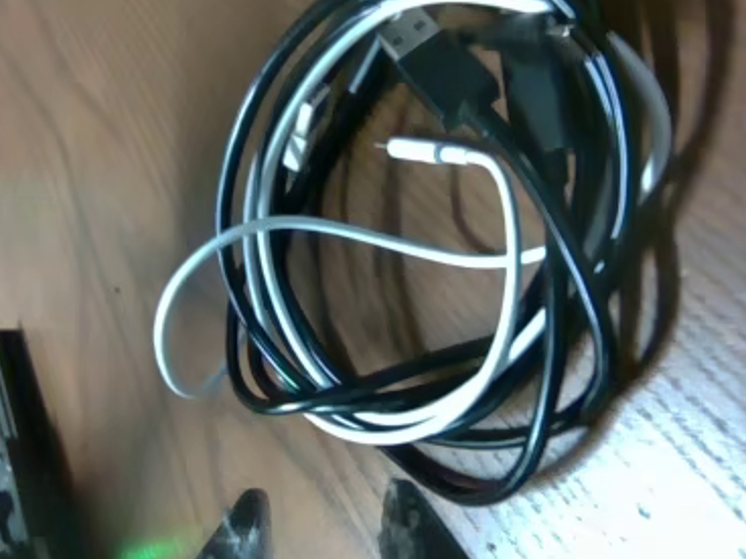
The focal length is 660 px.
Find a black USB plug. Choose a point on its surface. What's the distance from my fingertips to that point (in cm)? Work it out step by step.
Where the fingertips would meet: at (308, 556), depth ≈ 9.5 cm
Black USB plug: at (449, 77), depth ≈ 14.0 cm
Forward = object depth − fingertip depth = 14.0 − 9.5 = 4.5 cm
Right of the fingertips ≈ 3.0 cm
Down from the fingertips ≈ -8.6 cm
Straight-line distance = √(forward² + right² + down²) = √(4.5² + 3.0² + (-8.6)²) = 10.2 cm
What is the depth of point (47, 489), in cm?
39.8
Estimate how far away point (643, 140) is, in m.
0.131
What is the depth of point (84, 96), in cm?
40.0
